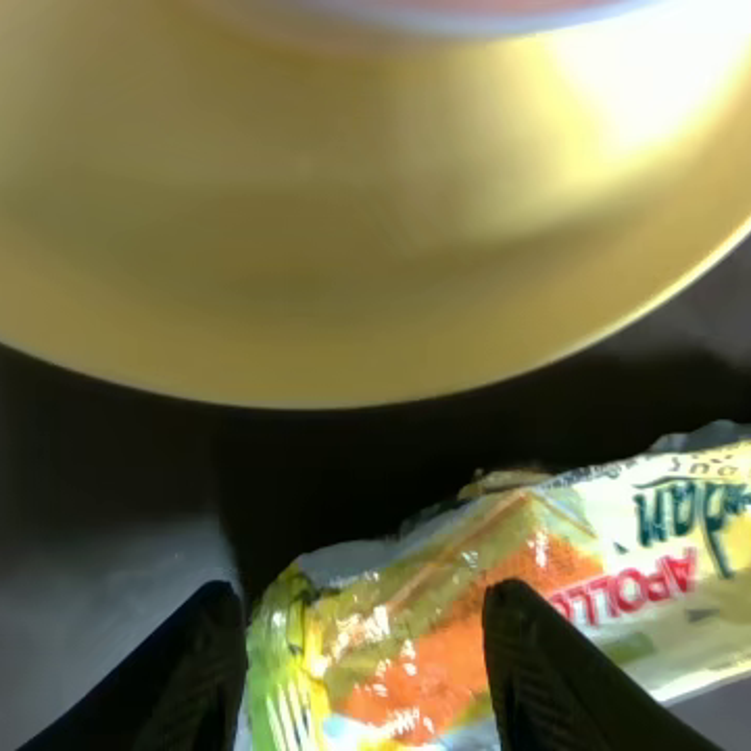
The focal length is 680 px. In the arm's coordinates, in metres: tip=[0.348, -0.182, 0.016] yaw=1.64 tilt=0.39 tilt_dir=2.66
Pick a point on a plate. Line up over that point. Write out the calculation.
Plate: at (257, 222)
Spot straight below the gripper: (345, 603)
Gap right in the picture ≈ -0.011 m
Gap up in the picture ≈ 0.056 m
Picture right, in the arm's axes = (cos(yaw), sin(yaw)) = (cos(1.64), sin(1.64)) = (-0.069, 0.998)
Picture up, in the arm's axes = (-sin(yaw), cos(yaw)) = (-0.998, -0.069)
Move = gap right × picture right + gap up × picture up = -0.011 × (-0.069, 0.998) + 0.056 × (-0.998, -0.069) = (-0.055, -0.015) m
Goal = tip + move = (0.348, -0.182) + (-0.055, -0.015) = (0.293, -0.197) m
Distance to move = √((-0.055)² + (-0.015)²) = 0.057 m
Lined up before the move (within 0.02 m)? 0.057 ≥ 0.02, so no
